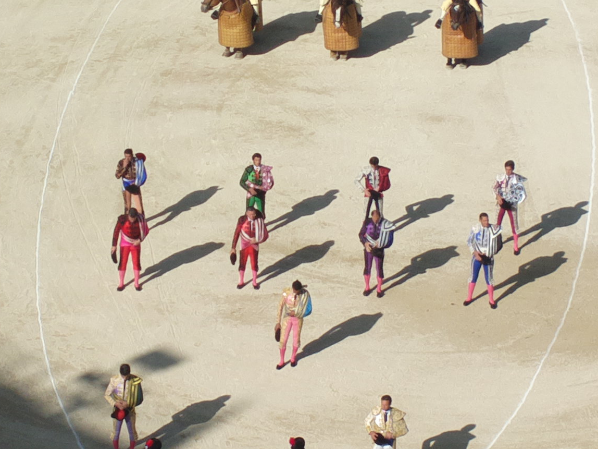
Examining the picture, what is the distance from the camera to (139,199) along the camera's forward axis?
90.2ft

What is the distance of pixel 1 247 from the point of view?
26.9 meters

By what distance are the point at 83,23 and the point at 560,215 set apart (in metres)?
11.5

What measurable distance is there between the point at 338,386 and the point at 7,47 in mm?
12509

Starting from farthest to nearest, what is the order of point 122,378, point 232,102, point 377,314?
1. point 232,102
2. point 377,314
3. point 122,378

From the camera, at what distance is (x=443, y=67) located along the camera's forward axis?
32.5 meters

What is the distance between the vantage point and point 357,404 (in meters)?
23.6

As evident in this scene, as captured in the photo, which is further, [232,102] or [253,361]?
[232,102]

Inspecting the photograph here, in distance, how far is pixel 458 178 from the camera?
94.9 ft

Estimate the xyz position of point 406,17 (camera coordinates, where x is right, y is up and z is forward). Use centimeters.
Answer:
(224, 432, 3463)

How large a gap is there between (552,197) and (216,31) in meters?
8.75

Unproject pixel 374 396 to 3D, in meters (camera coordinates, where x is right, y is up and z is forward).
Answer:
(1.08, -2.43, 23.77)

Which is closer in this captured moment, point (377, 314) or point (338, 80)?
point (377, 314)

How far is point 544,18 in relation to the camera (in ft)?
113

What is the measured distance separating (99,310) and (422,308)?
4.95 m

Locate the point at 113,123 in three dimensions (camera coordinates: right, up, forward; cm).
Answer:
(-340, 184, 3046)

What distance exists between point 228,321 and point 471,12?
962cm

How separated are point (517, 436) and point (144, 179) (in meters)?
7.54

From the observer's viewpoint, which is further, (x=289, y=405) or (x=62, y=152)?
(x=62, y=152)

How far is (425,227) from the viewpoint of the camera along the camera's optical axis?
90.7 feet

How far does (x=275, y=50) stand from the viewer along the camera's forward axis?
33116 mm

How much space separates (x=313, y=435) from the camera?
2298 centimetres

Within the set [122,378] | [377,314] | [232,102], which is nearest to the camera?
[122,378]
